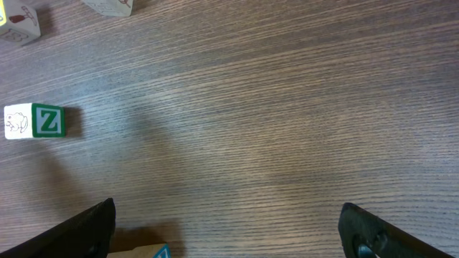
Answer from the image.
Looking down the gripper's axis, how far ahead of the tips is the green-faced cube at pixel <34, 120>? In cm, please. ~10.6 centimetres.
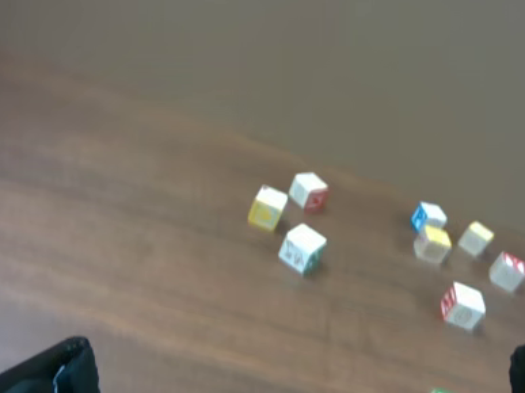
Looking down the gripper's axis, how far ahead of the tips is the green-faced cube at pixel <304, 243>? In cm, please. ~28.2 centimetres.
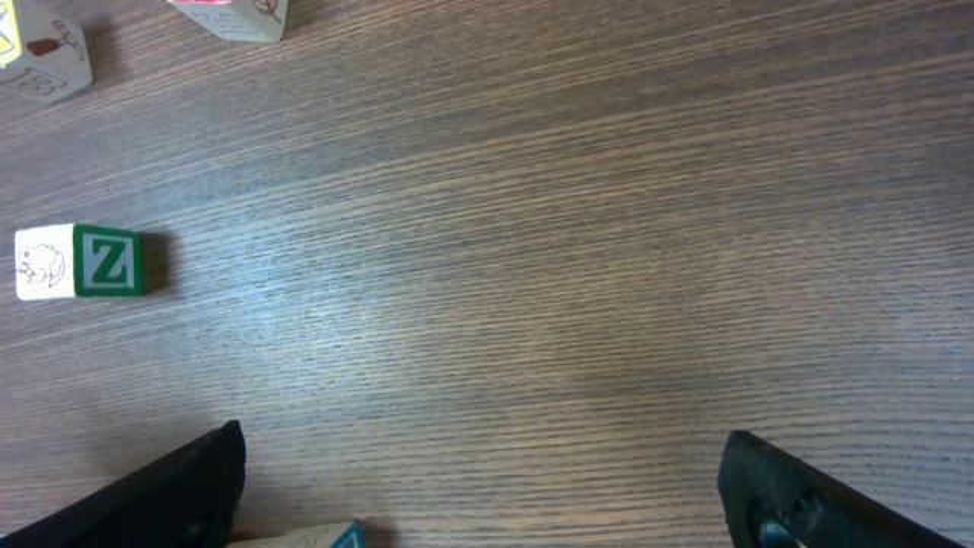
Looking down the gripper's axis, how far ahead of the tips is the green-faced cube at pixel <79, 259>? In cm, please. ~10.7 centimetres.
